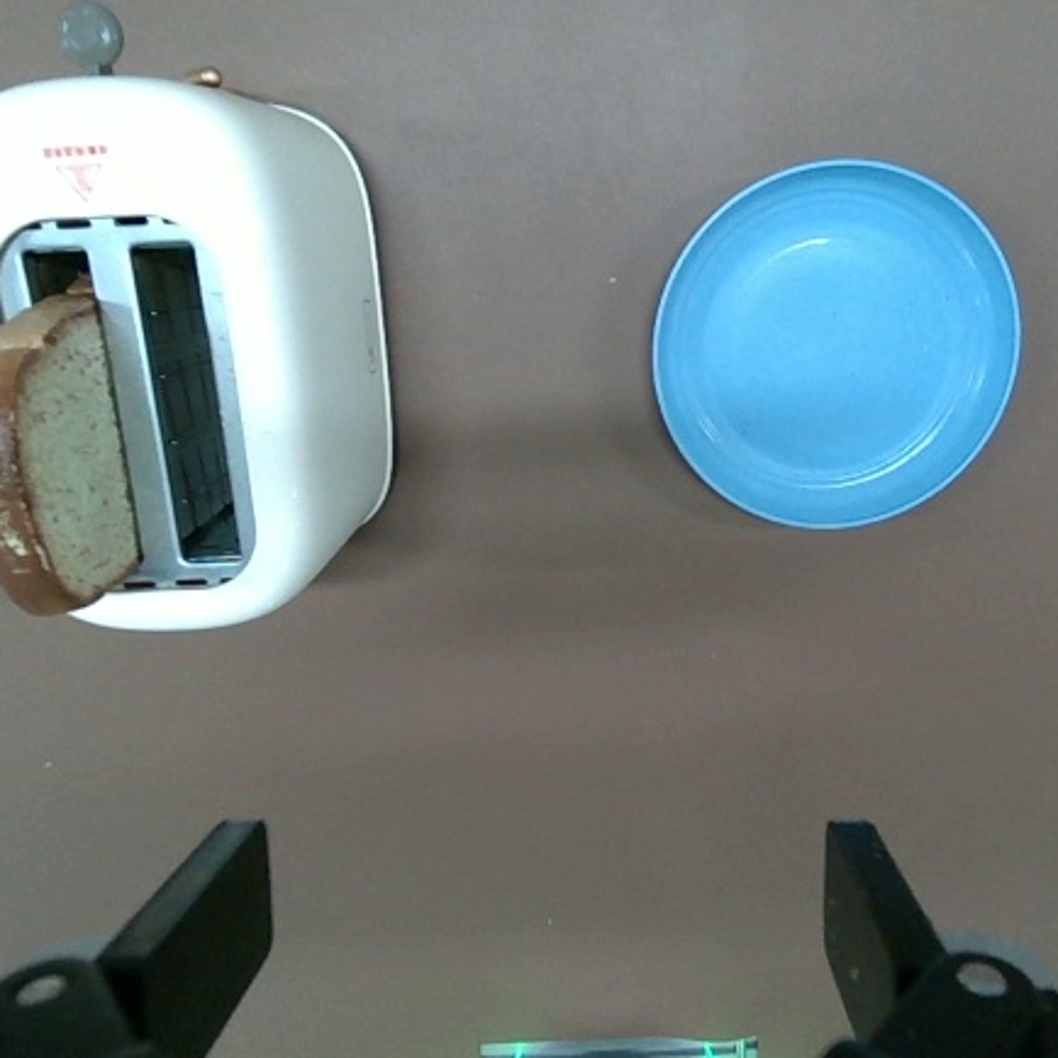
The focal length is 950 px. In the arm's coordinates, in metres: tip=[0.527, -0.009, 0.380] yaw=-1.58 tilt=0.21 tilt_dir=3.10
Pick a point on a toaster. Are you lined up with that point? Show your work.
Toaster: at (208, 205)
Going straight down, the gripper lands at: (594, 392)
Gap right in the image ≈ -0.139 m
Gap up in the image ≈ 0.108 m
Image right, in the arm's axes = (cos(yaw), sin(yaw)) = (cos(-1.58), sin(-1.58)) = (-0.009, -1.000)
Image up, in the arm's axes = (-sin(yaw), cos(yaw)) = (1.000, -0.009)
Move = gap right · image right + gap up · image up = -0.139 · (-0.009, -1.000) + 0.108 · (1.000, -0.009) = (0.109, 0.138) m
New position = tip + move = (0.527, -0.009) + (0.109, 0.138) = (0.636, 0.129) m
Distance to move = √(0.109² + 0.138²) = 0.176 m
Lined up (within 0.02 m)? 0.176 ≥ 0.02, so no
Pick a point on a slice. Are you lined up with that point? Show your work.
Slice: at (35, 422)
Going straight down, the gripper lands at: (594, 392)
Gap right in the image ≈ -0.183 m
Gap up in the image ≈ 0.039 m (measured parallel to the ground, though from here the point appears below the landing spot)
Image right, in the arm's axes = (cos(yaw), sin(yaw)) = (cos(-1.58), sin(-1.58)) = (-0.009, -1.000)
Image up, in the arm's axes = (-sin(yaw), cos(yaw)) = (1.000, -0.009)
Move = gap right · image right + gap up · image up = -0.183 · (-0.009, -1.000) + 0.039 · (1.000, -0.009) = (0.041, 0.183) m
New position = tip + move = (0.527, -0.009) + (0.041, 0.183) = (0.568, 0.174) m
Distance to move = √(0.041² + 0.183²) = 0.188 m
Lined up (within 0.02 m)? 0.188 ≥ 0.02, so no
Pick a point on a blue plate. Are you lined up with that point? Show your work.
Blue plate: at (837, 320)
Going straight down, the gripper lands at: (594, 392)
Gap right in the image ≈ 0.135 m
Gap up in the image ≈ 0.038 m
Image right, in the arm's axes = (cos(yaw), sin(yaw)) = (cos(-1.58), sin(-1.58)) = (-0.009, -1.000)
Image up, in the arm's axes = (-sin(yaw), cos(yaw)) = (1.000, -0.009)
Move = gap right · image right + gap up · image up = 0.135 · (-0.009, -1.000) + 0.038 · (1.000, -0.009) = (0.037, -0.135) m
New position = tip + move = (0.527, -0.009) + (0.037, -0.135) = (0.564, -0.144) m
Distance to move = √(0.037² + (-0.135)²) = 0.140 m
Lined up (within 0.02 m)? 0.140 ≥ 0.02, so no
